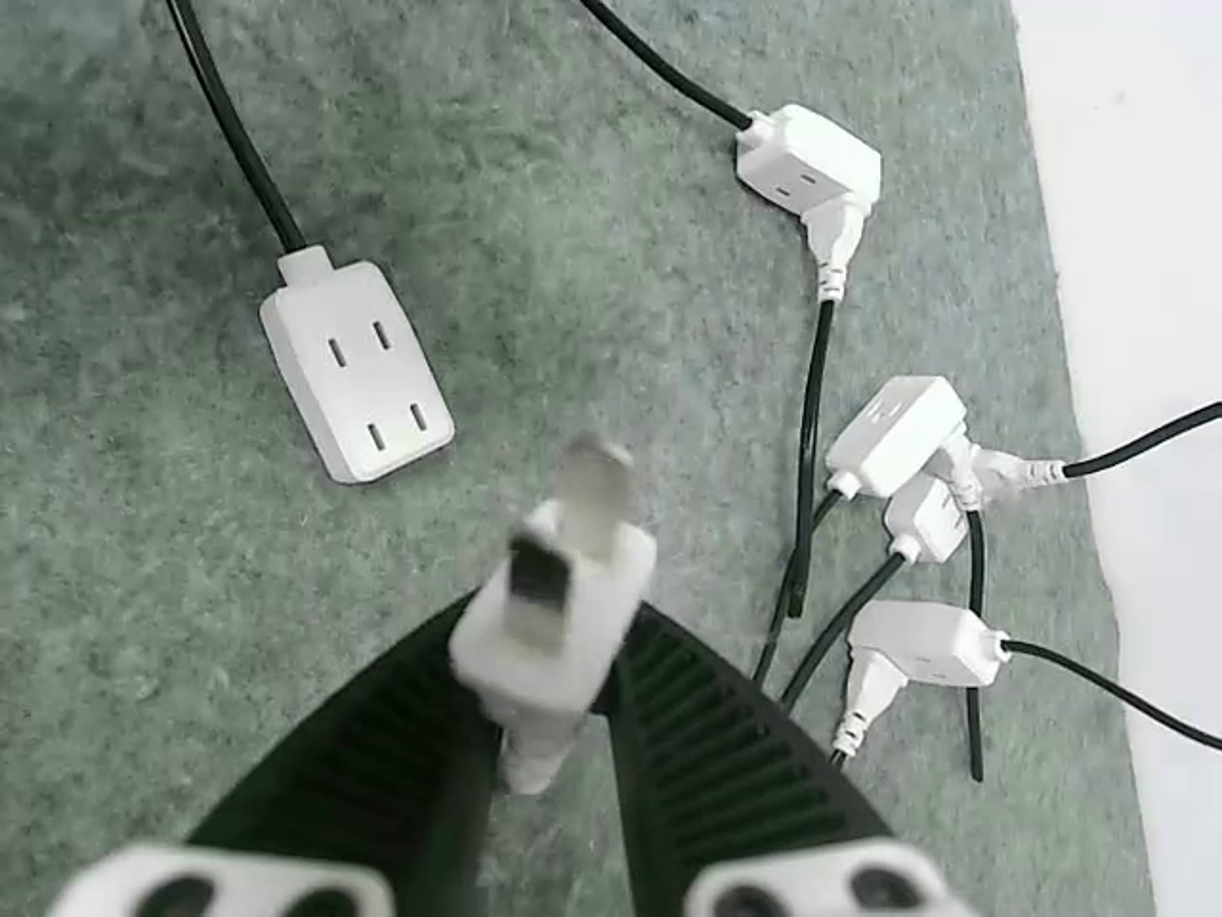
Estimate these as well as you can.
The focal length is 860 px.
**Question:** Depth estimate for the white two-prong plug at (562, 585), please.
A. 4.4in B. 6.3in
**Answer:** A

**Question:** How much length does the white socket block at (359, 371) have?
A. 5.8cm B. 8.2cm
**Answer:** A

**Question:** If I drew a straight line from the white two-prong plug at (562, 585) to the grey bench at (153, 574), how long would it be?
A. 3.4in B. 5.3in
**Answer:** B

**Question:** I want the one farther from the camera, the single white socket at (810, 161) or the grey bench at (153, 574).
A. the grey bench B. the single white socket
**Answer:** B

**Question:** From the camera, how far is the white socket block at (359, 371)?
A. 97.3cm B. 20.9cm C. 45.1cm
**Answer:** B

